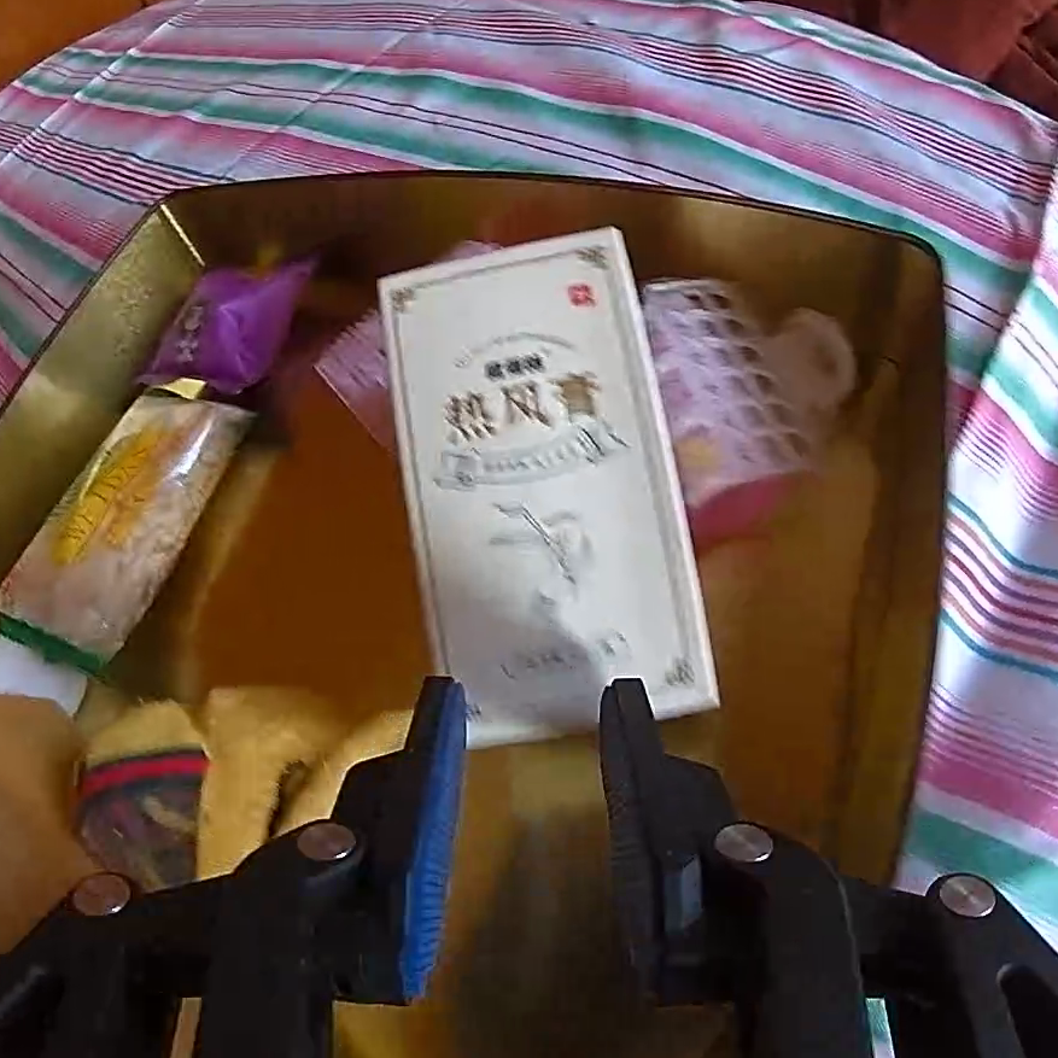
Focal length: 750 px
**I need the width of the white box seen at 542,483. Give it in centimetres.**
To grasp the white box seen at 542,483, the gripper must open about 5.1 centimetres.

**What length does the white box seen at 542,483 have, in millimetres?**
The actual length of the white box seen at 542,483 is close to 96 millimetres.

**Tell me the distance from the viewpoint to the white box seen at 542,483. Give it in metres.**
The white box seen at 542,483 lies at roughly 0.138 metres from the camera.

